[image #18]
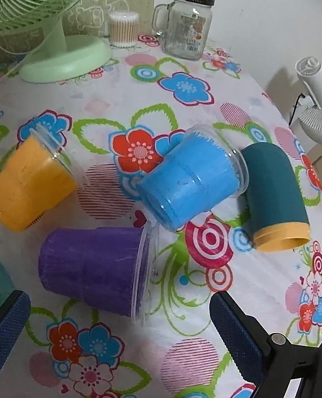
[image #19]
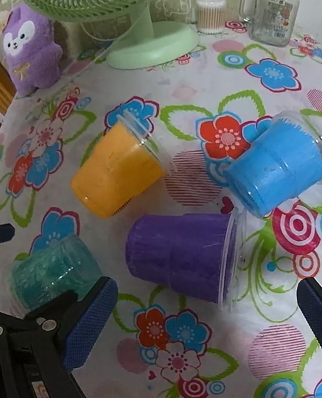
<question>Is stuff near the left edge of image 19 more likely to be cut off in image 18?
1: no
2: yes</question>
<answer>2: yes</answer>
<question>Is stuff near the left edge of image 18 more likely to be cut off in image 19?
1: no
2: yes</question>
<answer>1: no</answer>
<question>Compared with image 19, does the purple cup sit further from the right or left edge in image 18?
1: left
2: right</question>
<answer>2: right</answer>
